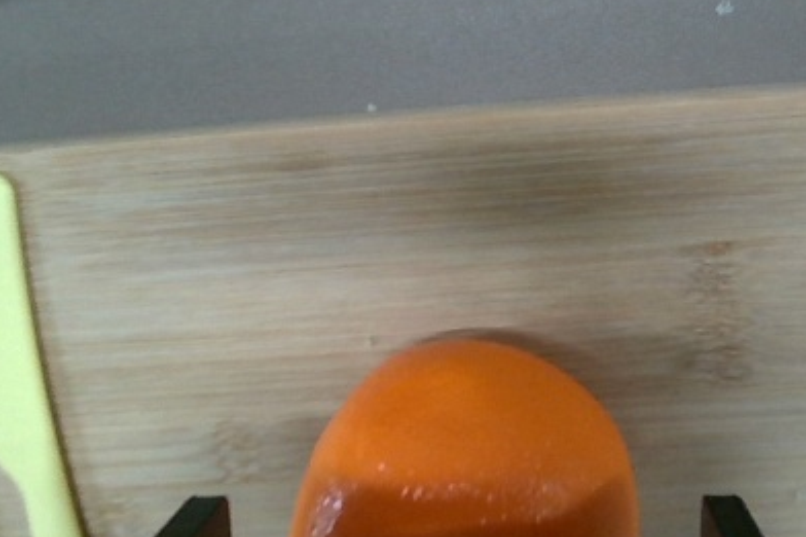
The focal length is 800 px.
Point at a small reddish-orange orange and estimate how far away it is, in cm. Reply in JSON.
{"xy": [467, 513], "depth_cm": 15.1}
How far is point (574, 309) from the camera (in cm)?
19.2
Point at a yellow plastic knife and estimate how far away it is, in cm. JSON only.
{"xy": [15, 379], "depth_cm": 19.8}
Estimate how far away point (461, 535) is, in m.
0.150
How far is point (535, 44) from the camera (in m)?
0.192
